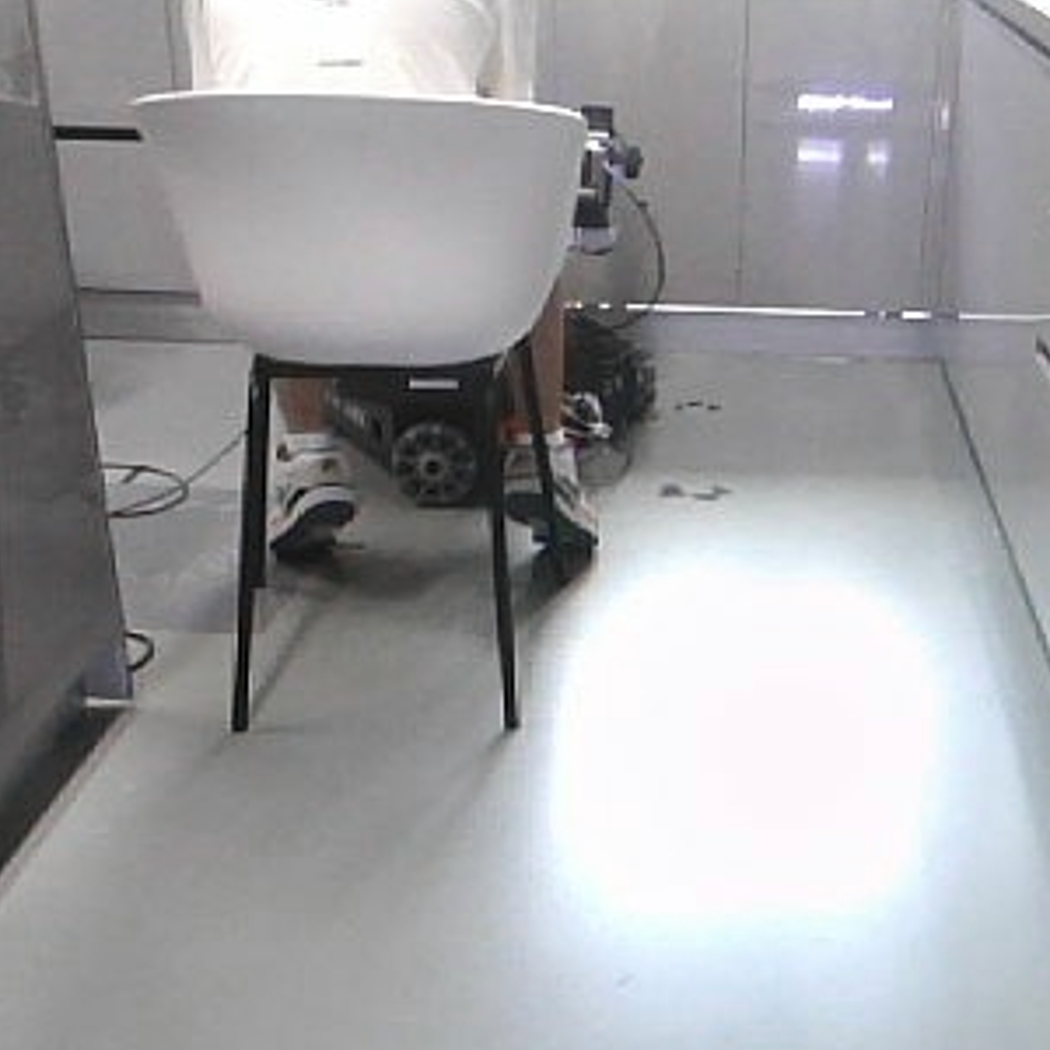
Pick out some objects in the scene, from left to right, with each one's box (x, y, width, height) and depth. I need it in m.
white chair: [133, 91, 451, 641], 2.005 m
white sneaker: [270, 434, 87, 126], 2.767 m
white sneaker: [504, 441, 94, 112], 2.708 m

